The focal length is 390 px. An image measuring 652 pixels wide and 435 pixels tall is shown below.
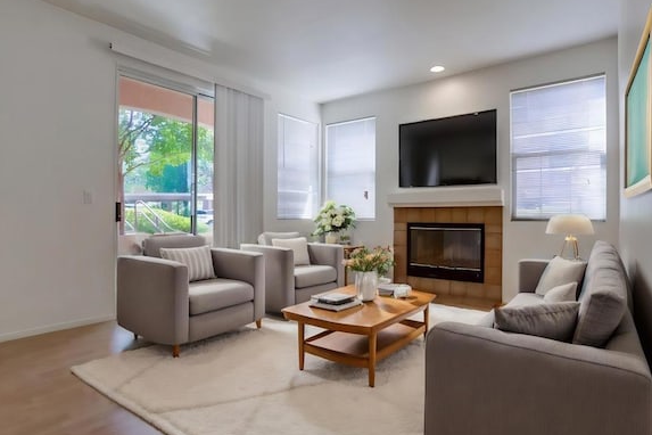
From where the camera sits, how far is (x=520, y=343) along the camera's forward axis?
1.26m

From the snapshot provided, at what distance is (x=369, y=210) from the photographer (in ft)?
18.6

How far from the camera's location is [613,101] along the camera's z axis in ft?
12.4

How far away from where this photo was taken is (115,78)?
365 cm

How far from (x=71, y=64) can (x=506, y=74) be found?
4.45m

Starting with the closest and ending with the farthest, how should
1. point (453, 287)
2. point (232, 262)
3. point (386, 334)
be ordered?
point (386, 334) < point (232, 262) < point (453, 287)

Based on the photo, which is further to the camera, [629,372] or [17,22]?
[17,22]

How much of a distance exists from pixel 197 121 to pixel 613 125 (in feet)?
14.4

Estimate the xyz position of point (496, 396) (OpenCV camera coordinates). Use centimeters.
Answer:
(55, 57, 125)

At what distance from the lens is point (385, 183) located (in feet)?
18.0

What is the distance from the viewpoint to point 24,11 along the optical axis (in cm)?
309

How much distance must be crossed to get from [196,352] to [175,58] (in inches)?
120

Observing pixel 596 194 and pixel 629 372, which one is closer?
pixel 629 372

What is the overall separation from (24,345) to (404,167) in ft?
14.4

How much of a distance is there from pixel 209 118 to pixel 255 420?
11.8 ft

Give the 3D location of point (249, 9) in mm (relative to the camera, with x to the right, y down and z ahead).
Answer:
(-638, -1740, 3220)

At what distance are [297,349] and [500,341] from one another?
6.12 ft

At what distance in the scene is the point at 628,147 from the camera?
2.21m

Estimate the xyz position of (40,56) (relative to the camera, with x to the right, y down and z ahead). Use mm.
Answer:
(-2362, -1333, 3192)

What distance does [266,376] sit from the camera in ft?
7.82

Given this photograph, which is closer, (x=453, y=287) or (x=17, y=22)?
(x=17, y=22)

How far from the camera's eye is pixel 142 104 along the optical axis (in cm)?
399

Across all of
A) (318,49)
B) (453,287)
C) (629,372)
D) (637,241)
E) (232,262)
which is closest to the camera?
(629,372)
